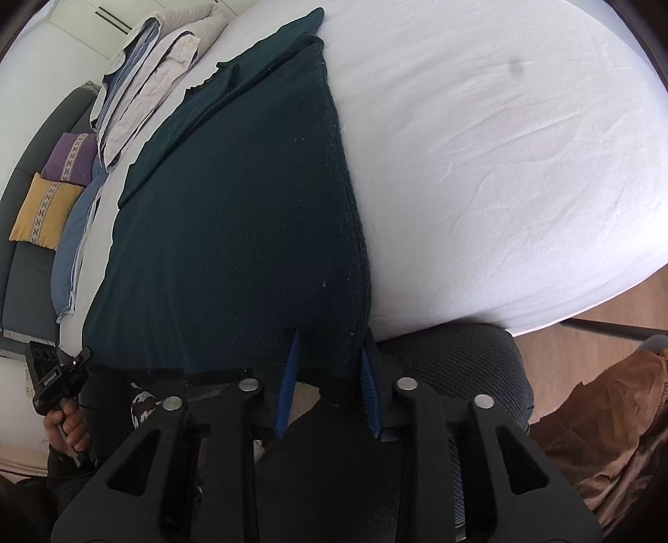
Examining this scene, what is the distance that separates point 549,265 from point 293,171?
0.149m

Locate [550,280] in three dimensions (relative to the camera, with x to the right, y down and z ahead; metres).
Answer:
(0.100, 0.004, 0.085)

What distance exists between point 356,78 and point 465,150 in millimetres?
110

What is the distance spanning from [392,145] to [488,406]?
0.126 metres

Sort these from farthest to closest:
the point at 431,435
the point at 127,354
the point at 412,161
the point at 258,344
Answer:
the point at 127,354 > the point at 258,344 > the point at 412,161 > the point at 431,435

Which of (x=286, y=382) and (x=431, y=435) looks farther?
(x=286, y=382)

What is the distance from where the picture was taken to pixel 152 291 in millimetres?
228

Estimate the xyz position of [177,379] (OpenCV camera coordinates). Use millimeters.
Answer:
(-130, 94, 187)

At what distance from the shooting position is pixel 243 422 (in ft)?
0.198

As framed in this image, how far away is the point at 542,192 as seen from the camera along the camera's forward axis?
8.2 cm

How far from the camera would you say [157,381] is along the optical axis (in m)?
0.199

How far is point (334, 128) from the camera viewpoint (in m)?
0.144

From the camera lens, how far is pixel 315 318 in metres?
0.124

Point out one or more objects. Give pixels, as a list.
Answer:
- black mesh chair (459, 359)

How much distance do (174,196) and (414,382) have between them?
290mm

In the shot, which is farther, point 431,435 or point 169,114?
point 169,114

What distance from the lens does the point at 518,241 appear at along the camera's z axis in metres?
0.088

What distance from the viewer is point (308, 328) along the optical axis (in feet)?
0.412
